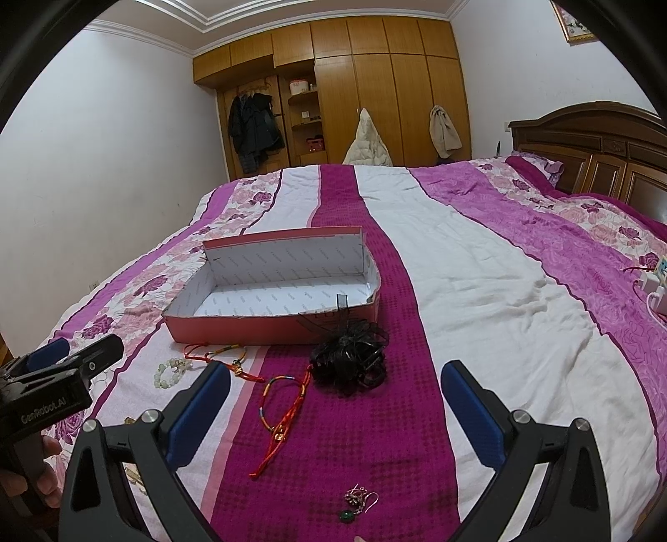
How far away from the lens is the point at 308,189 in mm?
1135

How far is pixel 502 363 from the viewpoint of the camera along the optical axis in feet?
0.694

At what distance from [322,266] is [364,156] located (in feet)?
7.434

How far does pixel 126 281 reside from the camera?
0.543 meters

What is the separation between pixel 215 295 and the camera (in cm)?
40.6

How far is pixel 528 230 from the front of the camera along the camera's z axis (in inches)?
20.80

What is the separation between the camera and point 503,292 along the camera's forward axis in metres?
0.311

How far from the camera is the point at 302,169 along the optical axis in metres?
1.243

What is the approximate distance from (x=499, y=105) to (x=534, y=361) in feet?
7.976

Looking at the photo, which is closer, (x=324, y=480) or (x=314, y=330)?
(x=324, y=480)

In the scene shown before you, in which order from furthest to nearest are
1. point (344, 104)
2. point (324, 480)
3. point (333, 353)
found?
1. point (344, 104)
2. point (333, 353)
3. point (324, 480)

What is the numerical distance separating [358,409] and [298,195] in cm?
104.3

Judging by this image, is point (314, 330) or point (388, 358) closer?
point (388, 358)

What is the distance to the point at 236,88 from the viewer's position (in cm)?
240.9

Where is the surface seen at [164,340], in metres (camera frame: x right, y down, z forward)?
(-0.248, 0.074, 0.312)

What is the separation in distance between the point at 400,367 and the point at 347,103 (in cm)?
270.4

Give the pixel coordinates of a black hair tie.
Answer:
[348, 360]

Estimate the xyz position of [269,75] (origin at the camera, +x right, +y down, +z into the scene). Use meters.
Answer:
(-0.791, -2.660, 2.280)
